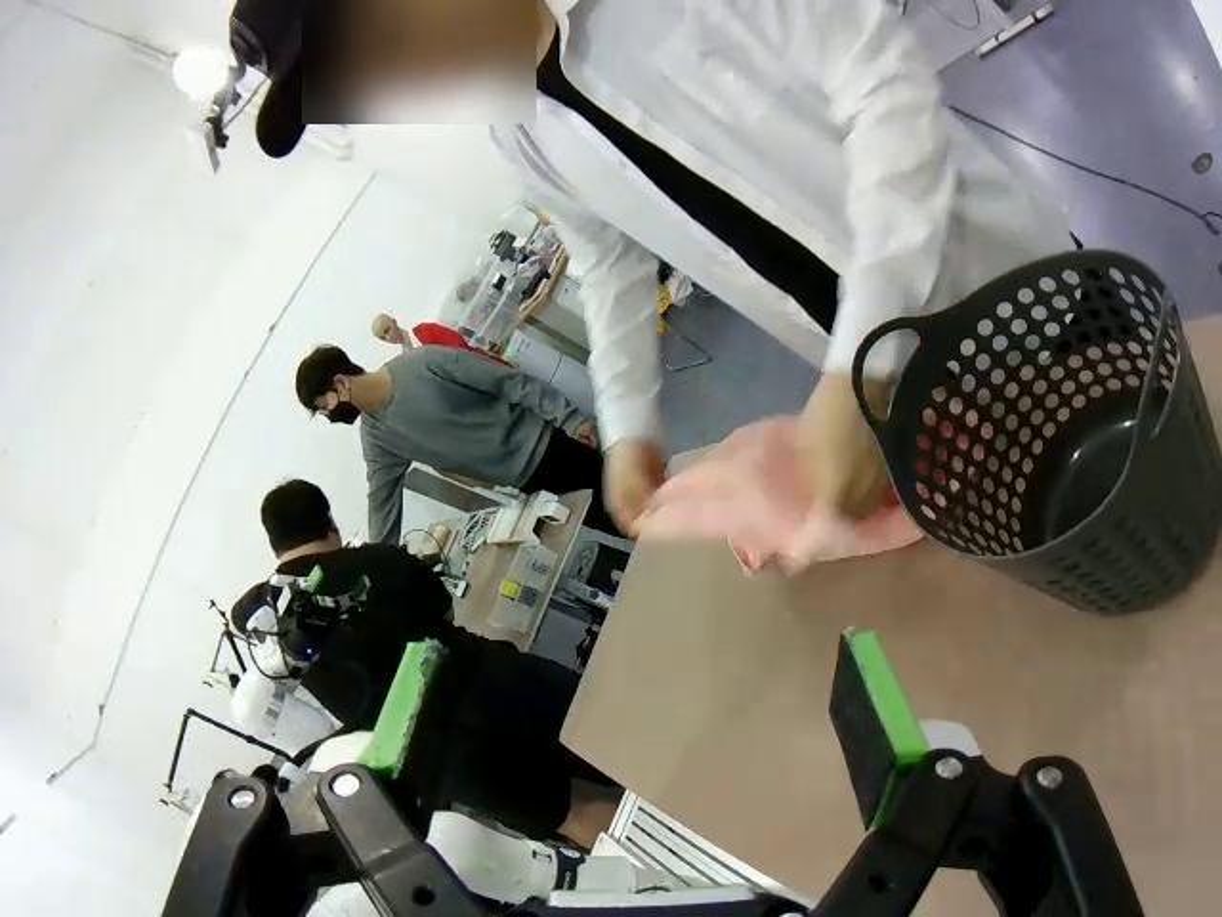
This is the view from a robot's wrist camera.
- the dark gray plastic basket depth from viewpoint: 52.6 cm.
